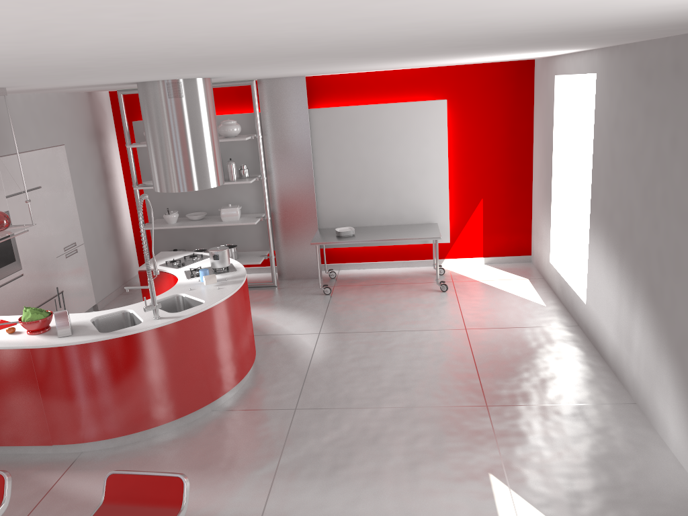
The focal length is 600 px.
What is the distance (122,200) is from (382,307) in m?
3.95

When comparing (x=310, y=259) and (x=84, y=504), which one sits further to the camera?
(x=310, y=259)

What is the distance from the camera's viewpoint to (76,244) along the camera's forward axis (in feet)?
22.8

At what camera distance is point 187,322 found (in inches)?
177

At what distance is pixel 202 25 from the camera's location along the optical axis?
1360mm

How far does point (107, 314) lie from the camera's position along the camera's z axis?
4.62 m

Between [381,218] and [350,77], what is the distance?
1.83 meters

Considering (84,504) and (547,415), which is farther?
(547,415)

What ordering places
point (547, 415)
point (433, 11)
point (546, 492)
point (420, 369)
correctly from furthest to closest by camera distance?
point (420, 369) → point (547, 415) → point (546, 492) → point (433, 11)

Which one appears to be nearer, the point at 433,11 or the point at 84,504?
the point at 433,11

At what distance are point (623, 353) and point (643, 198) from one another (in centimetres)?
130

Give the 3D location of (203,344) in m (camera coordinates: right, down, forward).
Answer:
(-1.09, 0.67, 4.63)

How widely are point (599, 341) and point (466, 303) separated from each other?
1703 millimetres

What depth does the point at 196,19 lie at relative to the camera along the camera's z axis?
1.25 metres

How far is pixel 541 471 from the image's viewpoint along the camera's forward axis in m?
3.80

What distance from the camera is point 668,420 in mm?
3931

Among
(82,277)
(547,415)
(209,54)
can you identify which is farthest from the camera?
(82,277)

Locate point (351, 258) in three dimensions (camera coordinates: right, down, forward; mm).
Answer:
(107, 5, 8233)

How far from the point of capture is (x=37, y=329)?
4294mm

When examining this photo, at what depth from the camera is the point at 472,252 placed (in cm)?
806

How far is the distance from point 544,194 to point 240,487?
5005 millimetres

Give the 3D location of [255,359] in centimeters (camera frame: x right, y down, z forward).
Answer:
(-85, 97, 571)

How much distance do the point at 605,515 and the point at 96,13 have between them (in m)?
3.57
